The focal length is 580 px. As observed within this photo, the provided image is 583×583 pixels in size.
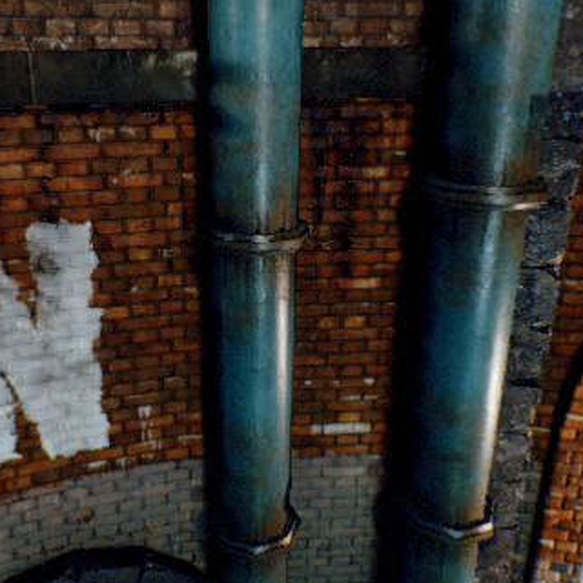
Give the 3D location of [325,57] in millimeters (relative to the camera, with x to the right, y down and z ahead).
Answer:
(174, -1333, 3285)

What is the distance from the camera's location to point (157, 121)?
3.26 meters

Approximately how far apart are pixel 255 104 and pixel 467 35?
3.69 feet

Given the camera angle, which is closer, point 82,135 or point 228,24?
point 228,24

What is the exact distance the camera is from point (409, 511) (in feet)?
13.2

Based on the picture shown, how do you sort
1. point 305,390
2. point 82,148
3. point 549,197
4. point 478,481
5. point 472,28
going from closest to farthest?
point 472,28
point 82,148
point 549,197
point 478,481
point 305,390

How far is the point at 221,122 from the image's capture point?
2900 mm

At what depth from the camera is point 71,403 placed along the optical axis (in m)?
3.67

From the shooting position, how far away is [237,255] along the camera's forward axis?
10.2 feet

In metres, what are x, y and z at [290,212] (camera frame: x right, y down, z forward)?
(-0.02, -0.43, 3.11)

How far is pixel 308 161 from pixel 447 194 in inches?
33.8

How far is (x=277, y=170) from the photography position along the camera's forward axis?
2.97 meters

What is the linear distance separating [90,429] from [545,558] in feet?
11.3

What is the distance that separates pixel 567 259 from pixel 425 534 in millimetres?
1966

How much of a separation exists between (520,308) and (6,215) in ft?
10.4

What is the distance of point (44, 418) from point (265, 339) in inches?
61.6

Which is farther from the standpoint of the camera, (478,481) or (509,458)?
(509,458)

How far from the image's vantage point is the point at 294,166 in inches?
120

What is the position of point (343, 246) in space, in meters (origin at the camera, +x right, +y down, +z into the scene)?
(0.31, -0.30, 3.83)

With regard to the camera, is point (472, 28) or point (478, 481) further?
point (478, 481)

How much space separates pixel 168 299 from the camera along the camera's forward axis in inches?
144

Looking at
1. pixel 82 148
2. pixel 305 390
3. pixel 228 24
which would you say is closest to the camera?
pixel 228 24

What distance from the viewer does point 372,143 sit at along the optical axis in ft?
11.9
